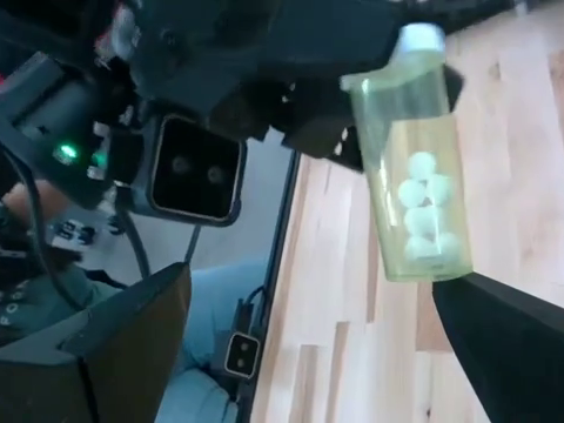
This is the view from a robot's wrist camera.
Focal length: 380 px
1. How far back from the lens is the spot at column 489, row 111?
411 mm.
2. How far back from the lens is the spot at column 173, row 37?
123 mm.
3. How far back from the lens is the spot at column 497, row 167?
375 mm.
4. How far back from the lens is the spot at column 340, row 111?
144 mm.
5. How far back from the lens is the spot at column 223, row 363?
411 mm.
